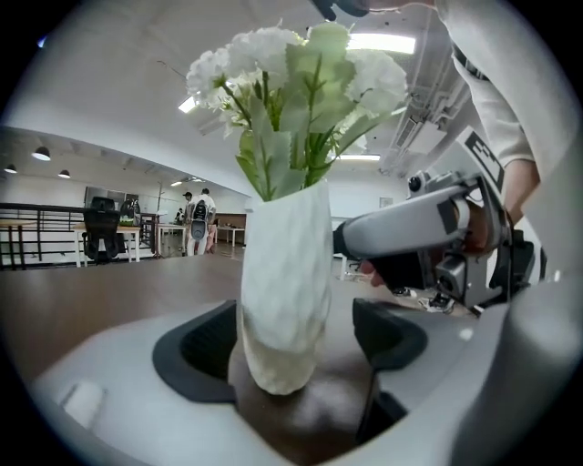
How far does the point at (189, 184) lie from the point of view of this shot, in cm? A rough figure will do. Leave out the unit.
527
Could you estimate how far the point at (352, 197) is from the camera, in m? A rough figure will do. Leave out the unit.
4.21
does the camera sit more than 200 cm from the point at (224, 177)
Yes
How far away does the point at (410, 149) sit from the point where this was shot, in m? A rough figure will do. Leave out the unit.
2.15
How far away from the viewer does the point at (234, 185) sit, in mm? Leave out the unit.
4420
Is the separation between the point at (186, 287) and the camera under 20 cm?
No
